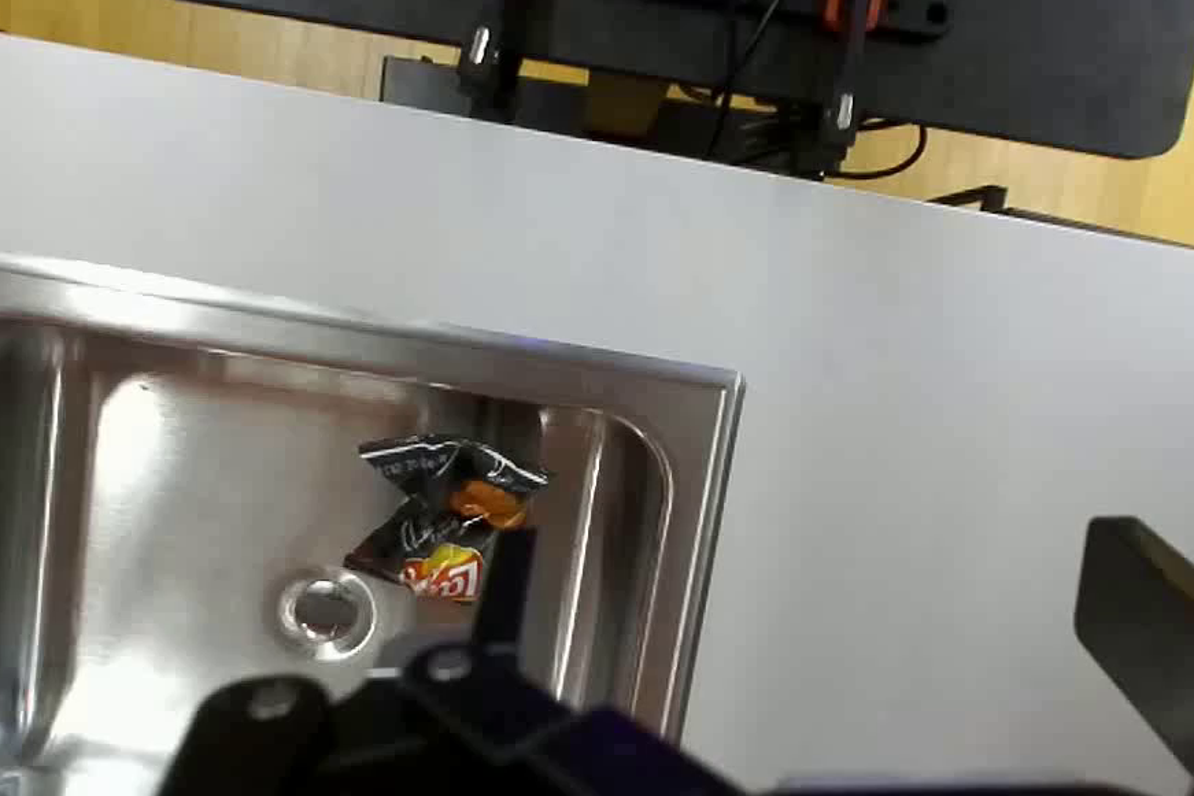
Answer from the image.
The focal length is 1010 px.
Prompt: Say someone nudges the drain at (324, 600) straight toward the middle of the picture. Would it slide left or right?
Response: Right.

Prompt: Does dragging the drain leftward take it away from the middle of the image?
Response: Yes.

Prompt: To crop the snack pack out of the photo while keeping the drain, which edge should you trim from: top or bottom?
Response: Top.

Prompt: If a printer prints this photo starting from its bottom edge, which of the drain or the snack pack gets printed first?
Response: The drain.

